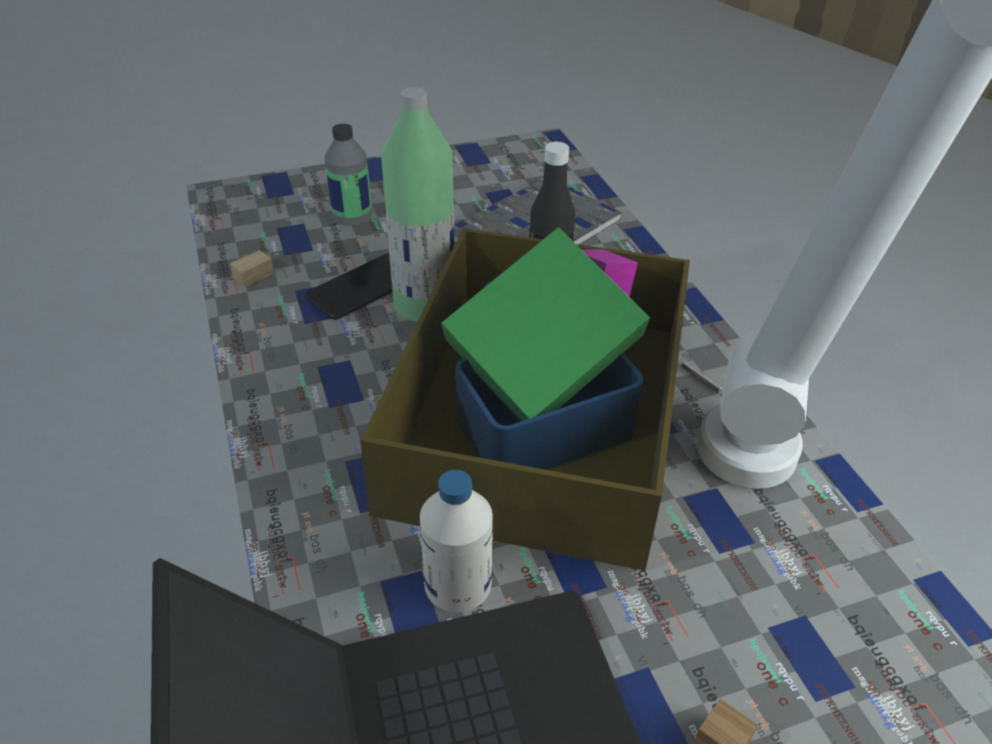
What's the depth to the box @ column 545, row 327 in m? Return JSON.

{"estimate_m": 0.97}

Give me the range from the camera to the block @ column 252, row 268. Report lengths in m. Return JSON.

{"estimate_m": 1.24}

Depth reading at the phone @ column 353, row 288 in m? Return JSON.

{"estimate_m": 1.24}

